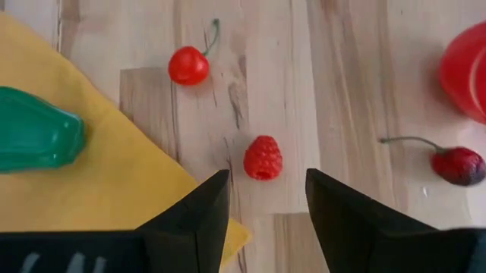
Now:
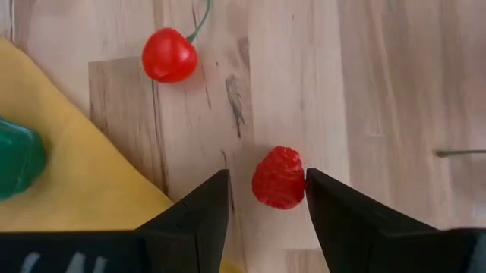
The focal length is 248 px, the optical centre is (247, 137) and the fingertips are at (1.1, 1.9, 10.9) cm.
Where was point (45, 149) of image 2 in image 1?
[85, 132]
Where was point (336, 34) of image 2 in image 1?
[309, 56]
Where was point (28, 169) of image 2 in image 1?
[75, 146]
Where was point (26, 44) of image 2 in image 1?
[70, 54]
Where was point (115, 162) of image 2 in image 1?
[143, 145]
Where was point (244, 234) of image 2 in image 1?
[240, 200]
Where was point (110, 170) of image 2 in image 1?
[140, 148]
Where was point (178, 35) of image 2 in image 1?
[197, 51]
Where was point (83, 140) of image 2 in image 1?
[118, 126]
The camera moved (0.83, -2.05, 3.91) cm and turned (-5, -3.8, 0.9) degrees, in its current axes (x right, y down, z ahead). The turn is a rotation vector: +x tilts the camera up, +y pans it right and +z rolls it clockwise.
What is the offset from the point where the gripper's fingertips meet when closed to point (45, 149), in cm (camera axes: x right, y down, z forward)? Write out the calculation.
Same point in image 1: (85, 132)
Lens distortion: small
With the camera's turn undone = (85, 132) rotated by (5, 3.8, -0.9) degrees = (107, 113)
Parallax in x = 107 - 45 = 62 px
Pixels from centre = 107 - 247 = -140 px
Depth = (focal length * move right - pixels from centre * move ahead) / parallax = (248 * 0.83 - (-140) * 3.91) / 62 = (205.84 - (-547.4)) / 62 = 753.24 / 62 = 12.1 cm
Right of the camera ≈ -10.0 cm
Down from the camera ≈ 0.5 cm
From the fingertips = (right, down, depth) - fingertips = (-10.0, 0.5, 12.1) - (1.1, 1.9, 10.9) = (-11.1, -1.4, 1.2) cm
Between the fingers? no
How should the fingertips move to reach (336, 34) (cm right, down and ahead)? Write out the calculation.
Same point in image 1: (309, 56)
Lens distortion: small
With the camera's turn undone = (309, 56) rotated by (5, 3.8, -0.9) degrees = (328, 28)
Parallax in x = 328 - 336 = -8 px, too small to triangulate
Depth ≈ 11.9 cm
Right of the camera = (x - centre x) * depth / focal length = (336 - 247) * 11.9 / 248 = 4.3 cm
Down from the camera = (y - centre y) * depth / focal length = (34 - 137) * 11.9 / 248 = -4.9 cm
From the fingertips = (right, down, depth) - fingertips = (4.3, -4.9, 11.9) - (1.1, 1.9, 10.9) = (3.2, -6.8, 1.0) cm
Between the fingers? no
